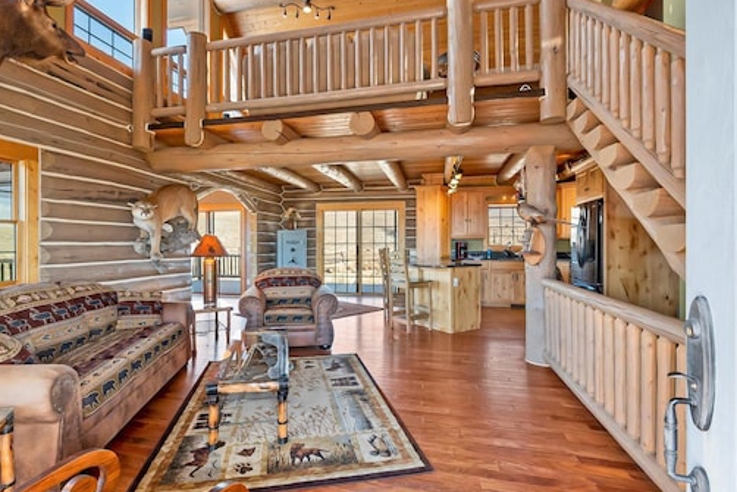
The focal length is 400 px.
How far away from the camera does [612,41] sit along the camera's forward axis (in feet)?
8.35

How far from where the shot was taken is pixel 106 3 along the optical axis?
3.98 m

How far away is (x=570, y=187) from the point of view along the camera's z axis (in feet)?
22.0

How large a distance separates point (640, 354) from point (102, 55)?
5.17 m

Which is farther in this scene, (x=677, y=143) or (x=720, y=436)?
(x=677, y=143)

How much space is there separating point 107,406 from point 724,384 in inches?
105

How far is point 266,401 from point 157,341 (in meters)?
1.00

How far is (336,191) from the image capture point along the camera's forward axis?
8.80 m

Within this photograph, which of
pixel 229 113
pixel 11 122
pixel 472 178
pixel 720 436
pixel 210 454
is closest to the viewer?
pixel 720 436

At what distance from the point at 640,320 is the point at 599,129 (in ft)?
4.89

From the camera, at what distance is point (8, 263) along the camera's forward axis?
3044mm

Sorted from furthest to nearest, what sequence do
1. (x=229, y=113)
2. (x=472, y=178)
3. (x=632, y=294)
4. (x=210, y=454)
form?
(x=472, y=178)
(x=229, y=113)
(x=632, y=294)
(x=210, y=454)

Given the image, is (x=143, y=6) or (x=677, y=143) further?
(x=143, y=6)

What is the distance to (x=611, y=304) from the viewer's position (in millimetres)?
2432

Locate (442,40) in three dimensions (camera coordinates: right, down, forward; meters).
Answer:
(1.13, -3.20, 6.26)

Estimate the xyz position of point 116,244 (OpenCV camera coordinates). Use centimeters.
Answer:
(-270, -2, 408)

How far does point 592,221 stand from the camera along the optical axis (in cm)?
460

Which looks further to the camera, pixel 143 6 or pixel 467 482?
pixel 143 6

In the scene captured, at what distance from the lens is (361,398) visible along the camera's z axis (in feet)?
9.92

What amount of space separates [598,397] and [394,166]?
3.84 metres

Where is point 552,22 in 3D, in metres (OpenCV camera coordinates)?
(1.50, -1.83, 3.34)

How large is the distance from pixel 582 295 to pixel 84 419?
317 cm

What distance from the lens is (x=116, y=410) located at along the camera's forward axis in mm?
2292
